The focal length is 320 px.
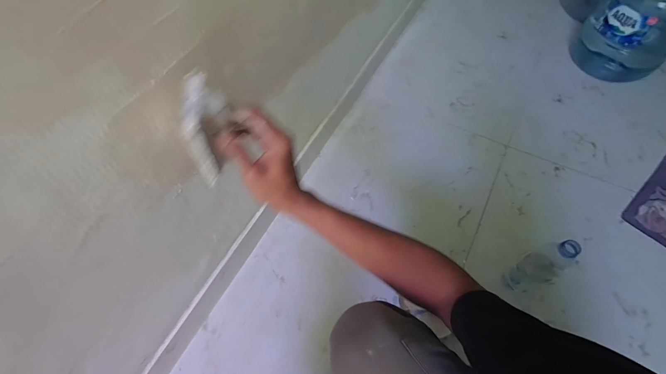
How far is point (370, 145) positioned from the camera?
0.993 metres

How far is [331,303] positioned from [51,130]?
0.627 m

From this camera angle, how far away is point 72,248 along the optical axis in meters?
0.366

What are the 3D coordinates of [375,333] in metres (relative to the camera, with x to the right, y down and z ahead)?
(0.047, 0.159, 0.351)

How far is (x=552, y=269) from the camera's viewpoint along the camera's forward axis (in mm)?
647

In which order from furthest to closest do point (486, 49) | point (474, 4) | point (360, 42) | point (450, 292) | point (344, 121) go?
point (474, 4)
point (486, 49)
point (344, 121)
point (360, 42)
point (450, 292)

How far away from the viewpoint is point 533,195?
2.913 ft

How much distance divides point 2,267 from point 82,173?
0.362ft

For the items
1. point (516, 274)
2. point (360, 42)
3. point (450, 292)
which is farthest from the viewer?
point (360, 42)

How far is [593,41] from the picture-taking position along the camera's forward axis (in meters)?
1.051

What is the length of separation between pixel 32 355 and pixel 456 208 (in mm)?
863

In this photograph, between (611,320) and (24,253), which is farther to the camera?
(611,320)

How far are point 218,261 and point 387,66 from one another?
856 mm

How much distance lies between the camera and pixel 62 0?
26.8 centimetres

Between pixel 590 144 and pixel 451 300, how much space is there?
0.852 m

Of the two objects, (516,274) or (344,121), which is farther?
(344,121)

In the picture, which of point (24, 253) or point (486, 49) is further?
point (486, 49)

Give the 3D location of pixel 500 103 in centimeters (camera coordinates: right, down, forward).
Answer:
(54.4, -27.0, 104.9)

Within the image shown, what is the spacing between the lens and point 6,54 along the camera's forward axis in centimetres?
24.8

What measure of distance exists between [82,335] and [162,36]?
0.411 metres

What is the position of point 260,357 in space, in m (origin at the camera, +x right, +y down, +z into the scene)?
(-0.160, 0.377, 0.714)

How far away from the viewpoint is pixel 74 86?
29.8 centimetres

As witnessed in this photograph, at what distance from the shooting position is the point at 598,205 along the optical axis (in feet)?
2.838
